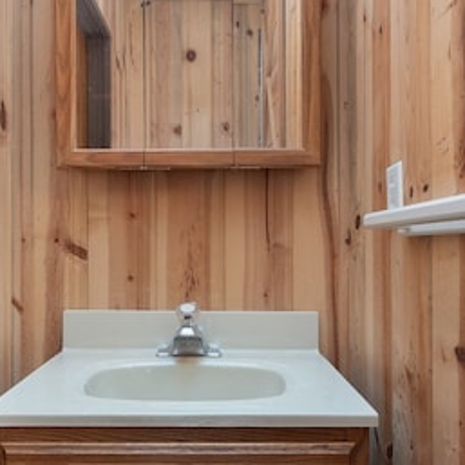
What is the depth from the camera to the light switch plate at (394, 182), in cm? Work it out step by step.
Opposite edges: (394, 163), (395, 208)
Actual span across the line of sight ≈ 9.0 cm
Apparent span = √((395 - 394)² + (208 - 163)²) = 45 px
Focal length ≈ 500 px
Depth = focal length · actual span / apparent span = 500 · 9.0 / 45 = 100.0 cm
